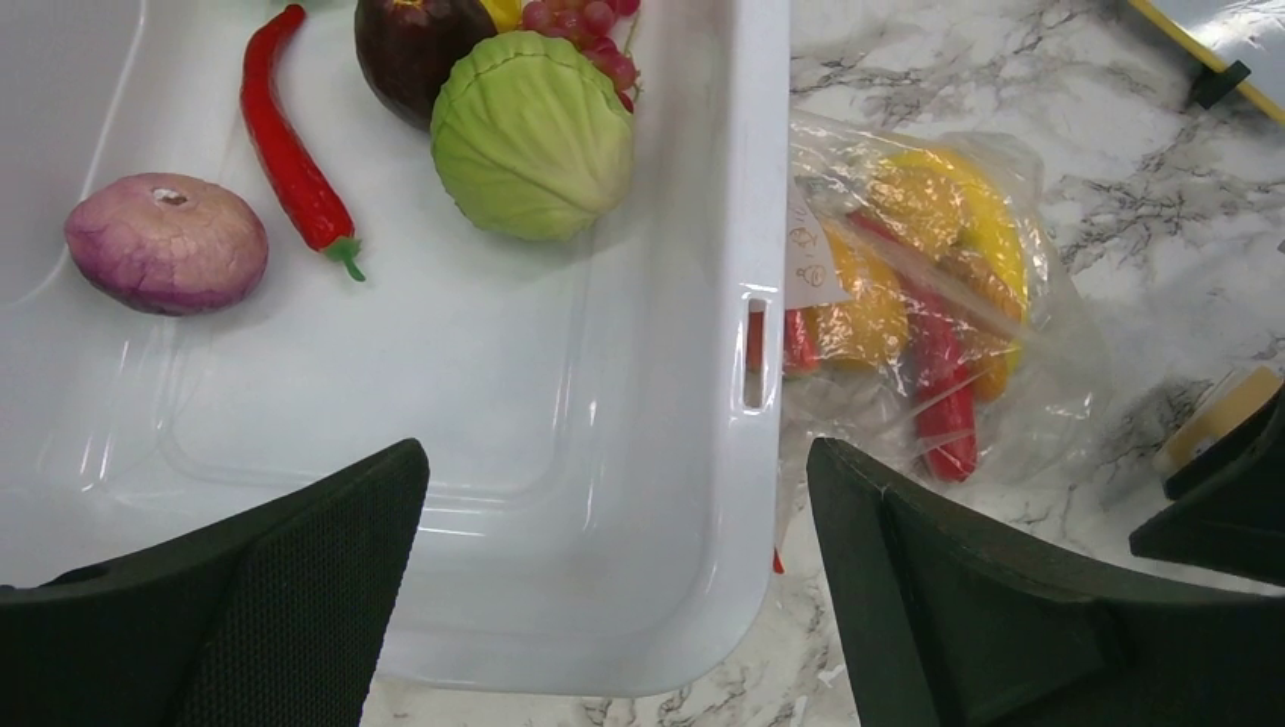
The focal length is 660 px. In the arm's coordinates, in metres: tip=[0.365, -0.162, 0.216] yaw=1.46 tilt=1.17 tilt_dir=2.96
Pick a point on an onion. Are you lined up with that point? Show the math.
Onion: at (167, 238)
Going straight down, the gripper lands at: (571, 515)
Offset right in the picture ≈ -0.179 m
Offset up in the picture ≈ 0.110 m
Picture right, in the arm's axes = (cos(yaw), sin(yaw)) = (cos(1.46), sin(1.46)) = (0.111, 0.994)
Picture up, in the arm's axes = (-sin(yaw), cos(yaw)) = (-0.994, 0.111)
Move = offset right × picture right + offset up × picture up = -0.179 × (0.111, 0.994) + 0.110 × (-0.994, 0.111) = (-0.129, -0.166) m
New position = tip + move = (0.365, -0.162) + (-0.129, -0.166) = (0.236, -0.328) m
Length of the move = √((-0.129)² + (-0.166)²) = 0.210 m
Lined up (within 0.02 m)? 0.210 ≥ 0.02, so no
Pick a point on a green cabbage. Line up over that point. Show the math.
Green cabbage: at (532, 121)
Going straight down, the gripper lands at: (571, 515)
Offset right in the picture ≈ -0.027 m
Offset up in the picture ≈ 0.160 m
Picture right, in the arm's axes = (cos(yaw), sin(yaw)) = (cos(1.46), sin(1.46)) = (0.111, 0.994)
Picture up, in the arm's axes = (-sin(yaw), cos(yaw)) = (-0.994, 0.111)
Move = offset right × picture right + offset up × picture up = -0.027 × (0.111, 0.994) + 0.160 × (-0.994, 0.111) = (-0.162, -0.009) m
New position = tip + move = (0.365, -0.162) + (-0.162, -0.009) = (0.203, -0.171) m
Length of the move = √((-0.162)² + (-0.009)²) = 0.162 m
Lined up to begin with (within 0.02 m)? 0.162 ≥ 0.02, so no
